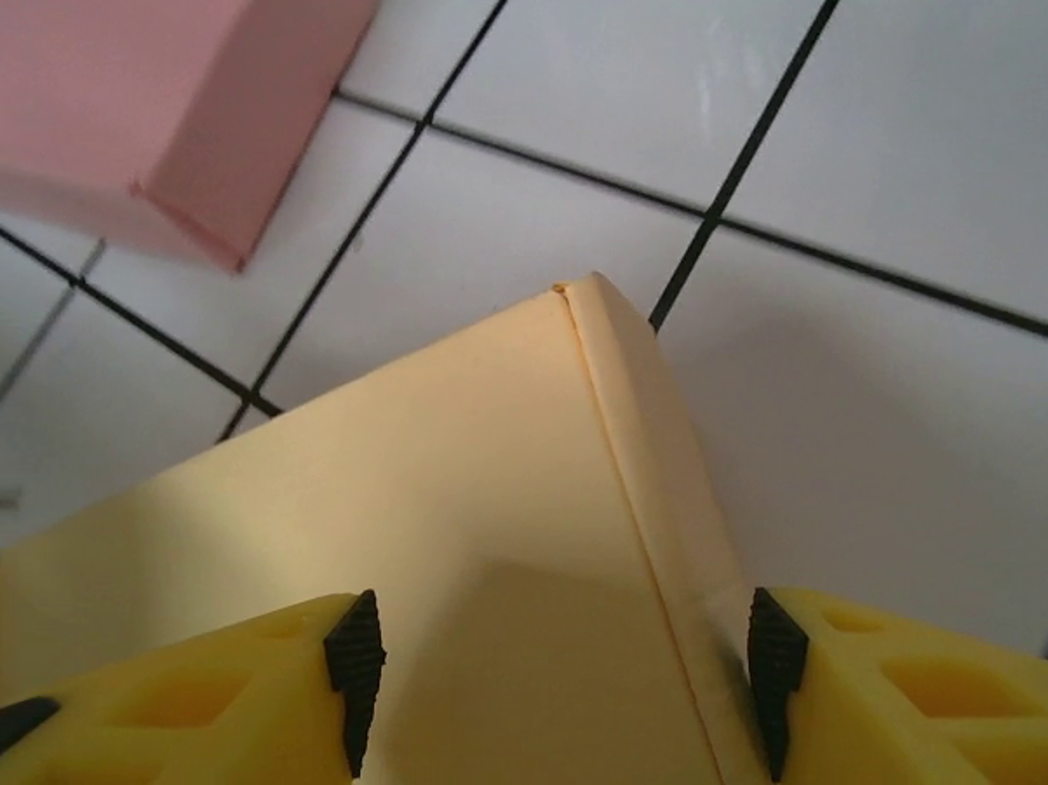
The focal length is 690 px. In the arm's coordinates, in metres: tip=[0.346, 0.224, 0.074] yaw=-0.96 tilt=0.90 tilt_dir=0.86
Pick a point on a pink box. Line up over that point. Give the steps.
Pink box: pixel (162, 79)
Going straight down, the gripper lands at: (566, 628)
Gap right in the image ≈ -0.120 m
Gap up in the image ≈ 0.151 m
Image right, in the arm's axes = (cos(yaw), sin(yaw)) = (cos(-0.96), sin(-0.96)) = (0.574, -0.819)
Image up, in the arm's axes = (-sin(yaw), cos(yaw)) = (0.819, 0.574)
Move = gap right × image right + gap up × image up = -0.120 × (0.574, -0.819) + 0.151 × (0.819, 0.574) = (0.055, 0.185) m
Goal = tip + move = (0.346, 0.224) + (0.055, 0.185) = (0.401, 0.409) m
Distance to move = √(0.055² + 0.185²) = 0.193 m
Lined up already (within 0.02 m)? 0.193 ≥ 0.02, so no
